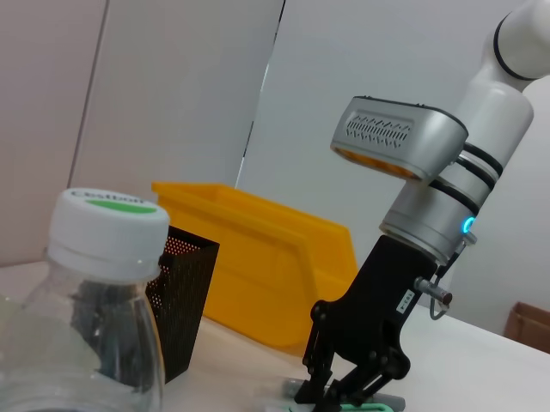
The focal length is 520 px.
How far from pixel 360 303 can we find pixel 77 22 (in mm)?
395

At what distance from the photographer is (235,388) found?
42.5 cm

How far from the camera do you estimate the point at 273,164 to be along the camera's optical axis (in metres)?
0.942

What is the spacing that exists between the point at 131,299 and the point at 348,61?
79.4 cm

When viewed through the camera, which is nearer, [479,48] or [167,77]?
[167,77]

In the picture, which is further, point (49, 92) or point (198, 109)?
point (198, 109)

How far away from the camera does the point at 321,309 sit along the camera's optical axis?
0.409 meters

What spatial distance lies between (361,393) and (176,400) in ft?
0.440

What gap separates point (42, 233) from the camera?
1.892ft

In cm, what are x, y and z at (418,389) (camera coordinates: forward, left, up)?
(51.7, -14.5, -17.7)

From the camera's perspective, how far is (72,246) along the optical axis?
139 mm

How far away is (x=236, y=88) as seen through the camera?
2.823 feet

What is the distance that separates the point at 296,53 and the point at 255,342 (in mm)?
562

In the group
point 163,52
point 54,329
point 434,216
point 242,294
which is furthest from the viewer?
point 163,52

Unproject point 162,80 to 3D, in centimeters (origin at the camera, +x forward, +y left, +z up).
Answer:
(67.9, 13.7, 16.6)

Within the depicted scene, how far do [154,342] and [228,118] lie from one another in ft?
2.396

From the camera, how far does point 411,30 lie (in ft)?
2.749

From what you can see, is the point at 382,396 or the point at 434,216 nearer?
the point at 434,216

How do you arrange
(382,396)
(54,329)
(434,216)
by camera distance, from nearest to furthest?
(54,329)
(434,216)
(382,396)

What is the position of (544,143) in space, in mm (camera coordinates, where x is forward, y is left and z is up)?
(2427, -1261, 299)

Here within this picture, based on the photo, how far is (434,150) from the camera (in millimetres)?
325

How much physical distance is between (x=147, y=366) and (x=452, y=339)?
0.627m

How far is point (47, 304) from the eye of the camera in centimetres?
14.4
